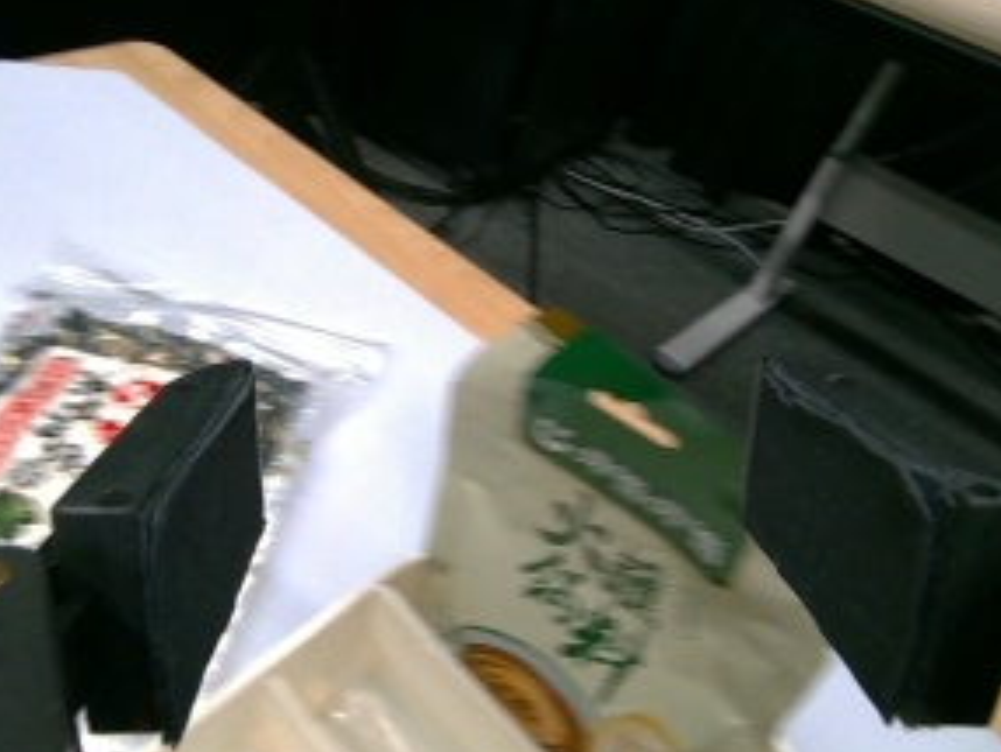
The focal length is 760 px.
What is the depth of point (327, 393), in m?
0.387
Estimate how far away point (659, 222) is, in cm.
193.1
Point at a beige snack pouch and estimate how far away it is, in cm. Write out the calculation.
Pixel: (593, 589)
Endpoints: (456, 397), (772, 734)
Span in pixels = √((772 − 456)² + (734 − 397)²) = 462 px
Physical span ≈ 12.7 cm
Depth = focal length × physical span / span in pixels = 760 × 12.7 / 462 = 20.9 cm
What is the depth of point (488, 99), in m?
1.637
